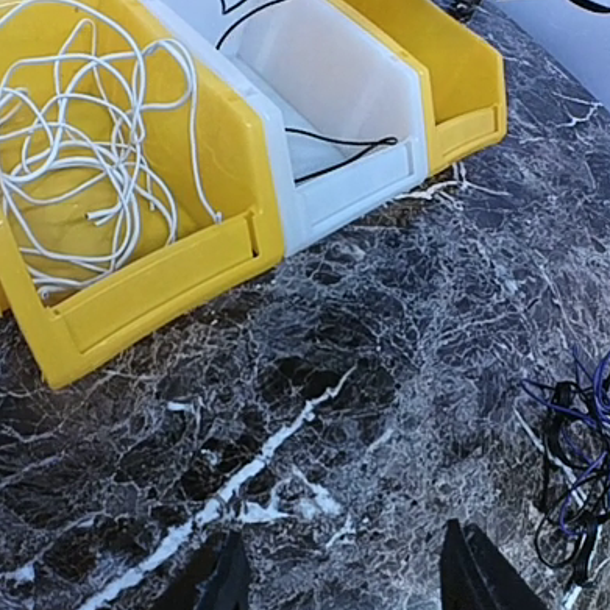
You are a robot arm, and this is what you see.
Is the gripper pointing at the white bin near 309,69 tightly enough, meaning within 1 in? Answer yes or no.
No.
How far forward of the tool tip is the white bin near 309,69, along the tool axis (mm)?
309 mm.
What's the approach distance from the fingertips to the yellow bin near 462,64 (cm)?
36.6 cm.
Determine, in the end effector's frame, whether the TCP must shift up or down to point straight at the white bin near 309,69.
Up.
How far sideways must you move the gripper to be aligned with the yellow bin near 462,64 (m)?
Right by 0.098 m.
